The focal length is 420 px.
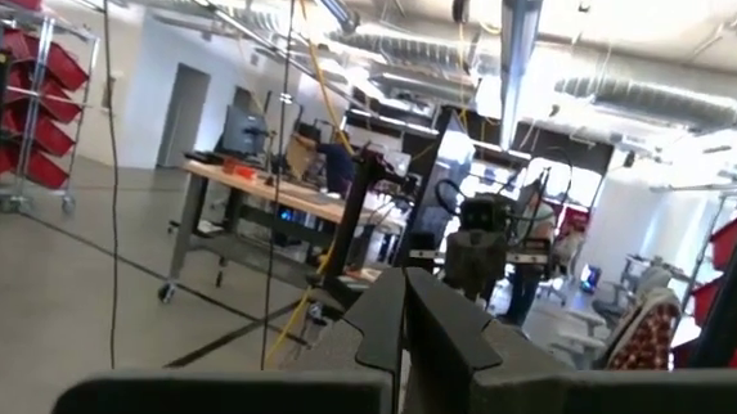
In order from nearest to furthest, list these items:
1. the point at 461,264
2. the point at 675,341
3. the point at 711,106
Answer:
1. the point at 461,264
2. the point at 675,341
3. the point at 711,106

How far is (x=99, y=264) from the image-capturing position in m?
3.261

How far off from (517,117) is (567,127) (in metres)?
0.654

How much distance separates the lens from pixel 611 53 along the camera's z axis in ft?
14.140

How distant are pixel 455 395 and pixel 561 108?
18.649ft

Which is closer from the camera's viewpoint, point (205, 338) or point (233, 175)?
point (205, 338)

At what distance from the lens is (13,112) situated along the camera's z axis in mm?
3465

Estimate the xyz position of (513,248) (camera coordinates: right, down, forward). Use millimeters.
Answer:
(187, 54, 535)

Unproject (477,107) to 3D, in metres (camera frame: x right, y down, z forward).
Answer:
(1.370, -1.248, 5.245)

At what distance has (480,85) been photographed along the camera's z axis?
517.7cm

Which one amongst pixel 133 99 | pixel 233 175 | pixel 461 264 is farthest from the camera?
pixel 133 99

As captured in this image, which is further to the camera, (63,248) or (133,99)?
(133,99)

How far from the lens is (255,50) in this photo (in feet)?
18.896

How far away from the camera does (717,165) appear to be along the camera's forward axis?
4.387 m

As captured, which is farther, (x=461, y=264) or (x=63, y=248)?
(x=63, y=248)

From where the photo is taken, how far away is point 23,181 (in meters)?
3.738

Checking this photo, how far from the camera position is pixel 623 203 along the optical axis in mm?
4634

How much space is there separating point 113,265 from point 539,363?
387.1 centimetres

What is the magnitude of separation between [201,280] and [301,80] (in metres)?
3.015

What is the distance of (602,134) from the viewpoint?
5.020 m

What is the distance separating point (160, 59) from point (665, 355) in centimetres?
630.2

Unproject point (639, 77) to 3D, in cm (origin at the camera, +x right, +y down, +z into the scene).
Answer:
(274.9, -130.9, 420.6)

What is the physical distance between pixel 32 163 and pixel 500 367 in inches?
185.56
